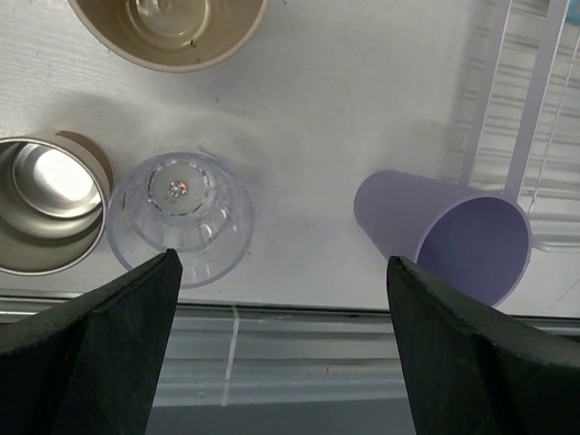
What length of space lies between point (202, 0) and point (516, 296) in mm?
427

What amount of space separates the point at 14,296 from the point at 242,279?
0.566ft

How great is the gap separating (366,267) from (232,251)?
128 millimetres

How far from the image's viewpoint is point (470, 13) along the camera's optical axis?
0.353m

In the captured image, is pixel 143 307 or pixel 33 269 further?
pixel 33 269

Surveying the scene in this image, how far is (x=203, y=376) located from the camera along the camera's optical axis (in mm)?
386

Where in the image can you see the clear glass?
[181,215]

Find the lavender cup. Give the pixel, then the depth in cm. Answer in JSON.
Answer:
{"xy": [449, 236], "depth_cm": 33.3}

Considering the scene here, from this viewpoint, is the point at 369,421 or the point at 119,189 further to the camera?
the point at 369,421

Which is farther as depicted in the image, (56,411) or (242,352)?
(242,352)

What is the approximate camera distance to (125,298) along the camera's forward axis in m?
0.106

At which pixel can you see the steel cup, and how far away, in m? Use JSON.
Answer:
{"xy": [28, 203], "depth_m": 0.305}

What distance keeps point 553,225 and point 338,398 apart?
28.8 cm

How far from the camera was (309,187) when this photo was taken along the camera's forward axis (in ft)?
1.187

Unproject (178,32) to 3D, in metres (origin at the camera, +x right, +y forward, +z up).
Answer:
(-0.078, 0.299, 0.130)

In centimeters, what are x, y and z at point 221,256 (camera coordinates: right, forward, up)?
(-5.7, 35.9, -3.2)

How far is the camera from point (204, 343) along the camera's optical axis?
1.236ft

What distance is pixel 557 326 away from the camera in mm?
497

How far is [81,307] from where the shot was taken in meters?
0.096

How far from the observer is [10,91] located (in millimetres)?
284
